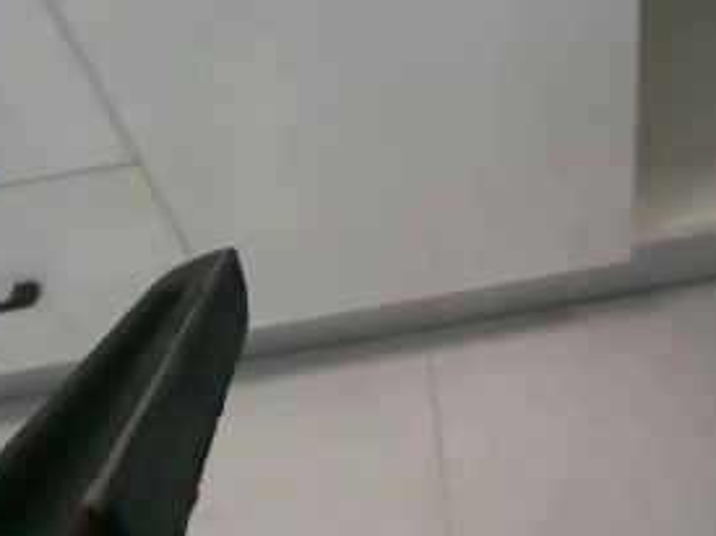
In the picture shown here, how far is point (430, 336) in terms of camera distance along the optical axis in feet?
3.019

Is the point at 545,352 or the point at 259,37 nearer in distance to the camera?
the point at 259,37

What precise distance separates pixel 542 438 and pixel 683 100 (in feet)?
1.308

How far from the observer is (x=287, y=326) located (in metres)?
0.905

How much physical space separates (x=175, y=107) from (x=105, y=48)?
0.206 ft

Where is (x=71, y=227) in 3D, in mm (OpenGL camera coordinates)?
(-228, 31, -744)

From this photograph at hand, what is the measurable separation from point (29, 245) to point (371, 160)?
0.292m

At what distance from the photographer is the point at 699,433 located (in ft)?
2.551

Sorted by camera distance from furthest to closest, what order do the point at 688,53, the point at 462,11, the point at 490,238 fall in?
the point at 688,53
the point at 490,238
the point at 462,11

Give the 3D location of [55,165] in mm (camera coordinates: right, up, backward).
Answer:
(-224, 76, -697)

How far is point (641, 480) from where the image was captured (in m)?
0.760

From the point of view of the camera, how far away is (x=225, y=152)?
690 mm

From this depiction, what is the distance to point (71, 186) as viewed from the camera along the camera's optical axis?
71.2 cm

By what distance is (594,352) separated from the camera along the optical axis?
2.826 ft

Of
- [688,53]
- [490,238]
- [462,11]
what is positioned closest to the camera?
[462,11]

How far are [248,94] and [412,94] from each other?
0.393 ft

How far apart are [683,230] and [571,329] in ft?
0.549

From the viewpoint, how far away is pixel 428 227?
75.6 cm

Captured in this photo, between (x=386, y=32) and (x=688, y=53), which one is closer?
(x=386, y=32)

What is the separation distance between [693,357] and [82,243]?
0.583m

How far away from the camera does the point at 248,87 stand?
2.131 ft

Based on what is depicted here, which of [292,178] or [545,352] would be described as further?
[545,352]

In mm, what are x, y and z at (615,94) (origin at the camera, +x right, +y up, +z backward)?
(204, 137, -662)
